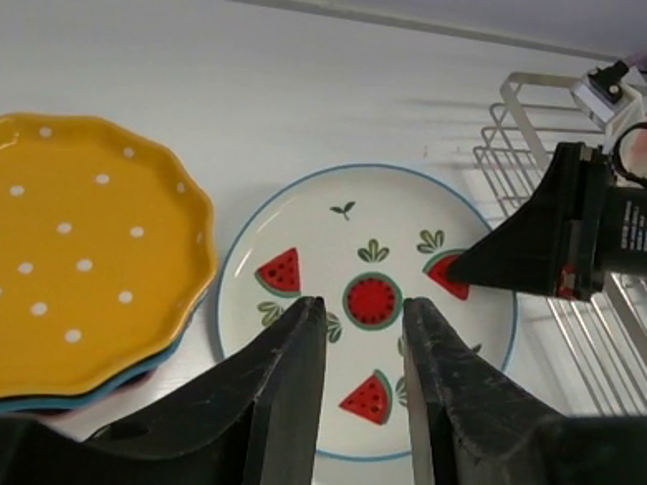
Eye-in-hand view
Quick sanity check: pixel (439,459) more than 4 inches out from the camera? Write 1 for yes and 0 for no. 0
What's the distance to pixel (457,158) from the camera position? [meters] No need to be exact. 0.65 meters
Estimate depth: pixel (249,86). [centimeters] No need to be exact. 60 centimeters
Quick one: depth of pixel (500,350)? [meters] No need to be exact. 0.47 meters
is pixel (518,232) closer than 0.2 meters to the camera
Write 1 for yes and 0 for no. 0
